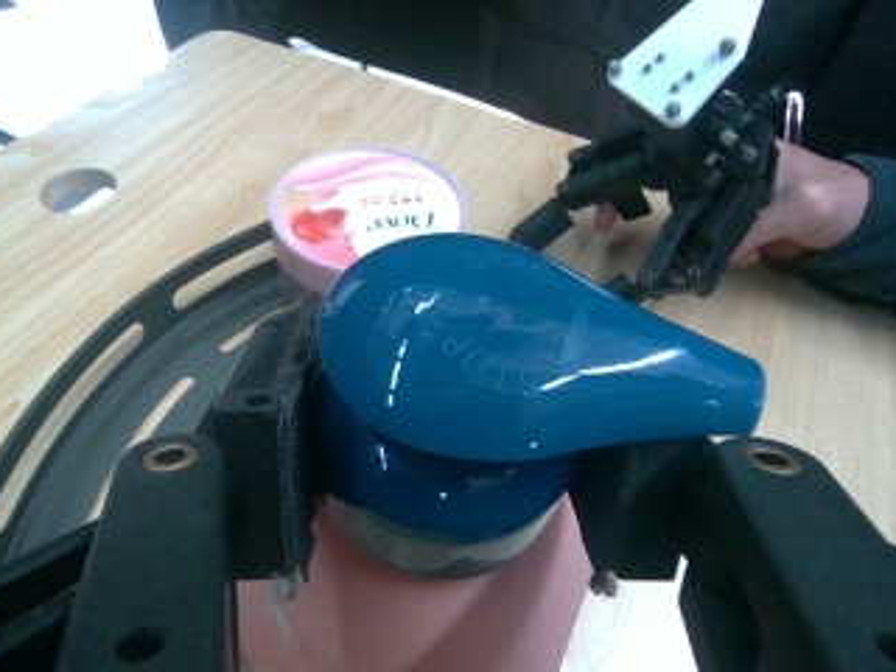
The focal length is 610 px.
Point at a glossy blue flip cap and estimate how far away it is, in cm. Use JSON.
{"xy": [494, 362], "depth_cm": 7.5}
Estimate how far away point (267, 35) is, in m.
1.431
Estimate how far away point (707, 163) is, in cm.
29.8
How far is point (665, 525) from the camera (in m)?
0.080
